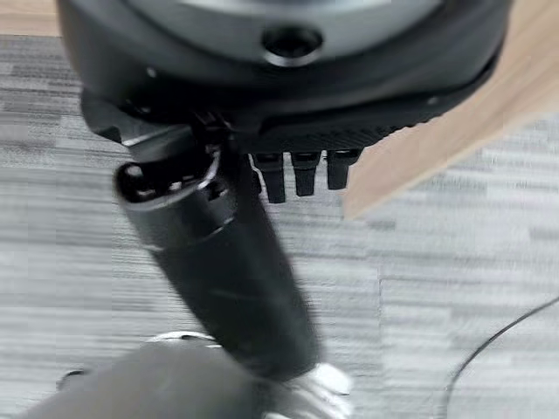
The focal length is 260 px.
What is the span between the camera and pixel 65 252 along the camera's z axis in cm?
58.1

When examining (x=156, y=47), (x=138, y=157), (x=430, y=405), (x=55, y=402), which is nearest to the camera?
(x=156, y=47)

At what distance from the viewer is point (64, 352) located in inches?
21.86

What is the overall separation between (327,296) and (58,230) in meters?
0.613

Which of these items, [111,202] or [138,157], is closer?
[138,157]

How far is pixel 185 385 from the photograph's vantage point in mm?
129

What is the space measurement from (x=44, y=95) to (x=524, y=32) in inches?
35.35

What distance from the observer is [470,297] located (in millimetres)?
578

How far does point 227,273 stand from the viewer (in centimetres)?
8.0

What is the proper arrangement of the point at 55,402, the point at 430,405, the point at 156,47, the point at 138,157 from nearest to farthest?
the point at 156,47
the point at 138,157
the point at 55,402
the point at 430,405

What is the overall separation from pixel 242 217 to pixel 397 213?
0.597 m

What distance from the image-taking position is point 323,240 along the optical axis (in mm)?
588

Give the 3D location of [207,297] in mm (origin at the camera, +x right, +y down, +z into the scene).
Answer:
(-23, 26, 85)

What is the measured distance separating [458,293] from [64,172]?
0.931m

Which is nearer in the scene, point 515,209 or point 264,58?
point 264,58

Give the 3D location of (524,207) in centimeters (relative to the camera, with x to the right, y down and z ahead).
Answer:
(56.8, -2.4, 60.9)

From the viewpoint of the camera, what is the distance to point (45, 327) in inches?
22.13

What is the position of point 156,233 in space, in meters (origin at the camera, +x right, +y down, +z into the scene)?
(-0.032, 0.004, 0.068)

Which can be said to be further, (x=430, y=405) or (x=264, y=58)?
(x=430, y=405)

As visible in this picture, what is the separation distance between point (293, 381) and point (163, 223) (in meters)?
0.126

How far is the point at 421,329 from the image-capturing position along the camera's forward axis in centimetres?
56.6

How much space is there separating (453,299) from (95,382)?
0.656 metres

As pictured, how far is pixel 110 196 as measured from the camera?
1.953 feet
